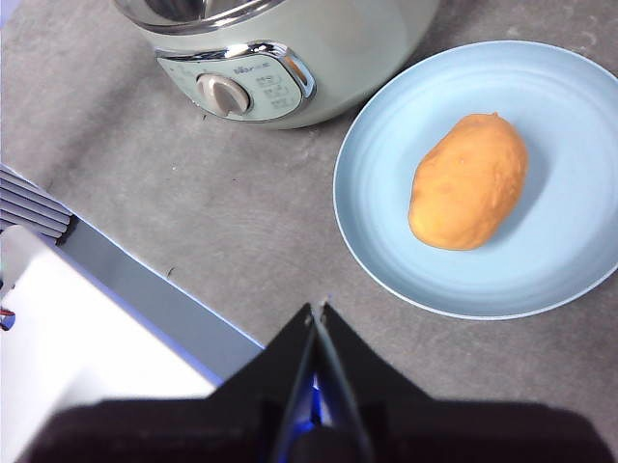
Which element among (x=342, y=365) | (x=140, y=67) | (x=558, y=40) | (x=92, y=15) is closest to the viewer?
(x=342, y=365)

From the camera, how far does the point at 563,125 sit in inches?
11.70

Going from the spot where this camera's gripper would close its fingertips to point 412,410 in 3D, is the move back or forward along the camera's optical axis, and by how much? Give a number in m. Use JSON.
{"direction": "back", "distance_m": 0.077}

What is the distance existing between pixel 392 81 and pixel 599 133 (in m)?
0.145

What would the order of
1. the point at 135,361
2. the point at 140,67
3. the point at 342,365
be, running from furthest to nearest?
the point at 140,67, the point at 135,361, the point at 342,365

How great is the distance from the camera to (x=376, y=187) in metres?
0.335

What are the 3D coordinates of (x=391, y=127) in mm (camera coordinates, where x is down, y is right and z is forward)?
(-81, 59, 343)

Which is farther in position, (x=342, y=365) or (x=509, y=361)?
(x=509, y=361)

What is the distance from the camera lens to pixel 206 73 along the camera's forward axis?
0.990ft

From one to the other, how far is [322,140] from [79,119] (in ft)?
1.063

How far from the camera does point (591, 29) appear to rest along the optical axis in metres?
0.319

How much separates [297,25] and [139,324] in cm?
27.3

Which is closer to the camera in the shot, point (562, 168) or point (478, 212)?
point (478, 212)

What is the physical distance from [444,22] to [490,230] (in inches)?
8.01

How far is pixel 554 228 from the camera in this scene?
0.913ft

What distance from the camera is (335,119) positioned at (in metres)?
0.374

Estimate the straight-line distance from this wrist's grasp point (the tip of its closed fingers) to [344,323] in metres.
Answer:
0.020

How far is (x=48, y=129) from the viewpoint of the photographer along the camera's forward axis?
534 mm

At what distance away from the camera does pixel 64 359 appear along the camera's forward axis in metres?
0.398

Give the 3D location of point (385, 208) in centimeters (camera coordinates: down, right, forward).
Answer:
(-1.6, 5.2, 32.6)

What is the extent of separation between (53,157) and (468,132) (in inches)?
18.55

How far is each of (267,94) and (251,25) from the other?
5.2cm

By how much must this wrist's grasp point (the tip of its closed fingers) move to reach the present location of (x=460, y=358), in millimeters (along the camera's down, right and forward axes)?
(56, 91, 144)

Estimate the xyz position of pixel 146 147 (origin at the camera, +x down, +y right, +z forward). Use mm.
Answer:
(-87, -178, 456)

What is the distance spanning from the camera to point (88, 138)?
499 millimetres

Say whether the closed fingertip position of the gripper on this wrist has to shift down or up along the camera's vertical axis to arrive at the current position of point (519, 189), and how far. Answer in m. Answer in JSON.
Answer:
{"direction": "up", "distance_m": 0.051}

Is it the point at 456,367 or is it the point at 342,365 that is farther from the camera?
the point at 456,367
